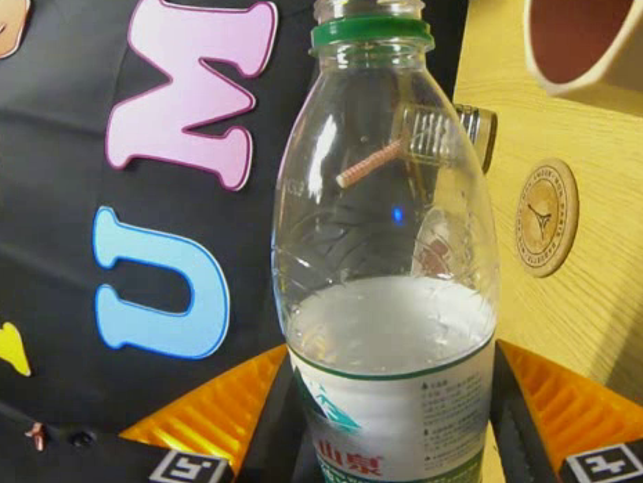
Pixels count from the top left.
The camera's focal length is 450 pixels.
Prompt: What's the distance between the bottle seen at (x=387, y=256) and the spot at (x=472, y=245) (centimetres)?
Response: About 2.2 centimetres, straight-line.

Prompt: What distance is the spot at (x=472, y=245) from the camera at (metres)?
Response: 0.107 metres.

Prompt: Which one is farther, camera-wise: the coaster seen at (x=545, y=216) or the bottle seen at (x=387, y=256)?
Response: The coaster is the farther one.

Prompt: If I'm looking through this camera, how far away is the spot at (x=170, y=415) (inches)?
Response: It's about 4.3 inches away.

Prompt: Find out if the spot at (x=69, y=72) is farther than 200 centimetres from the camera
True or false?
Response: false

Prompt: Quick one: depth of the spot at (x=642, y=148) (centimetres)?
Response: Depth: 22.7 centimetres.

